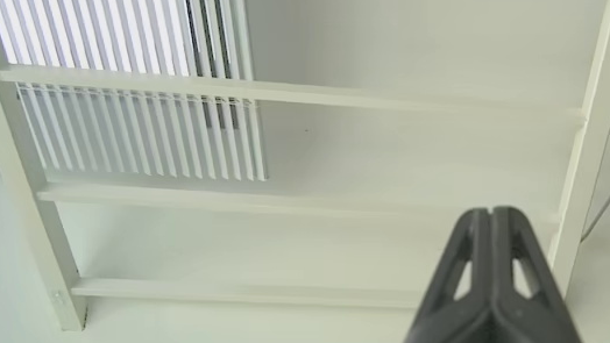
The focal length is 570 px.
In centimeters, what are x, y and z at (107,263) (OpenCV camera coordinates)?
(-34.9, 17.0, 119.2)

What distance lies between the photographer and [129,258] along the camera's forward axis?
1.189 metres

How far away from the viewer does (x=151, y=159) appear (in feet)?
3.691

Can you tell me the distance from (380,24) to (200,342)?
66.4 cm

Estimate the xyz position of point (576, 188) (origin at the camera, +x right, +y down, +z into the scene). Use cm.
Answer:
(41.3, 2.6, 81.5)

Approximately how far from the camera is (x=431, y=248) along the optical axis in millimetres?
1097

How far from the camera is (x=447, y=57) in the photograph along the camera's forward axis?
3.286 feet

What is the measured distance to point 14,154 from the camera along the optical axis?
1.008 metres

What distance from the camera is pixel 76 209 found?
122.7 cm

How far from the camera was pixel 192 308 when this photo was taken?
116.5 centimetres

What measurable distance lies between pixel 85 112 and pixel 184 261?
0.312 m

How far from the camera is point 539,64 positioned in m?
0.966

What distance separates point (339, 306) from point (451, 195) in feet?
0.988

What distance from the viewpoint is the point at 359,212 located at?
1047 mm

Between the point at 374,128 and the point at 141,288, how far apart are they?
0.515 meters

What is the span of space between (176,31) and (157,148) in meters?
0.233

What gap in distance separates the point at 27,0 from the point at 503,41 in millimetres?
735

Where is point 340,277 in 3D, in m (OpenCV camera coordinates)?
(0.069, 0.201, 1.115)
